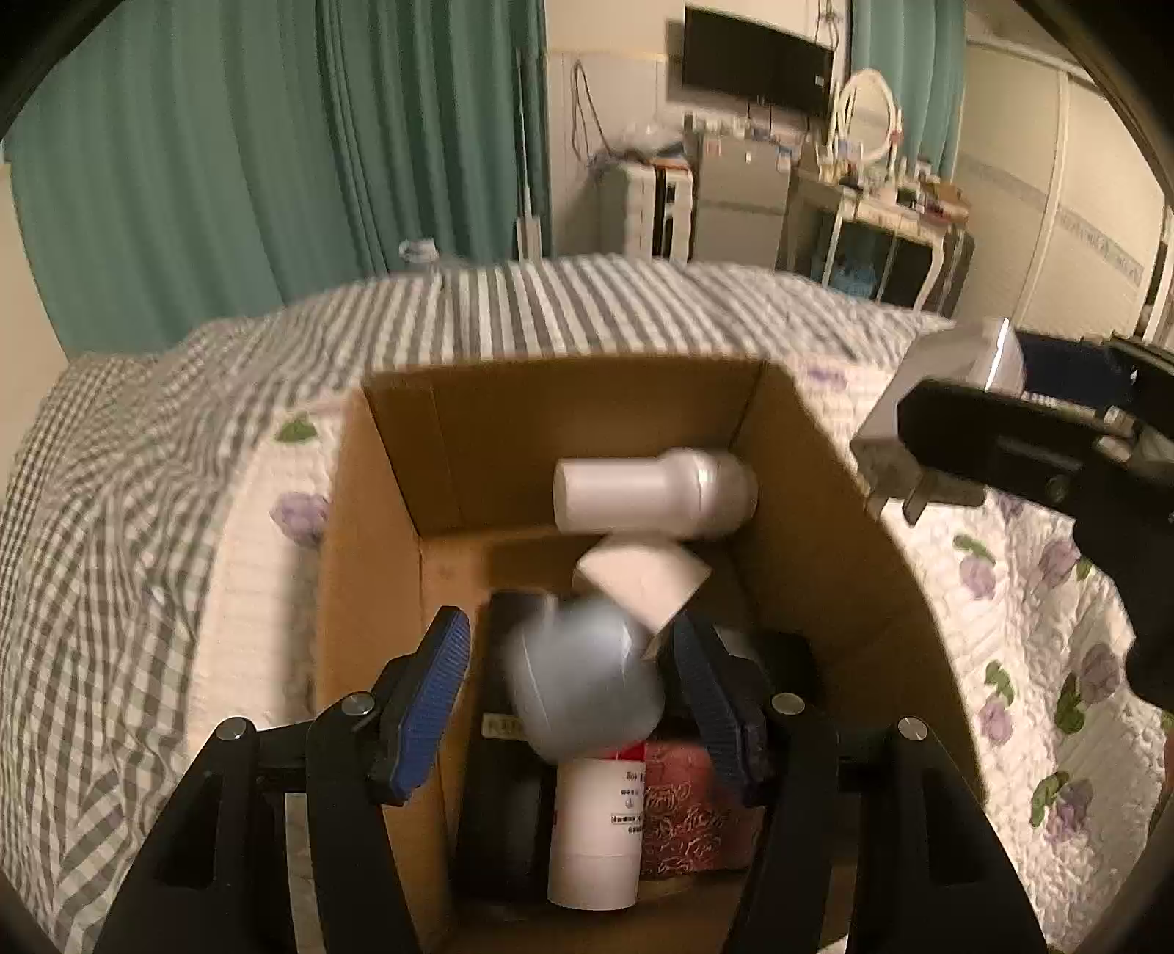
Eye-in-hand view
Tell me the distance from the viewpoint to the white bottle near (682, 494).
197 mm
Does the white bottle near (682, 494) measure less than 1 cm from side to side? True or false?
false
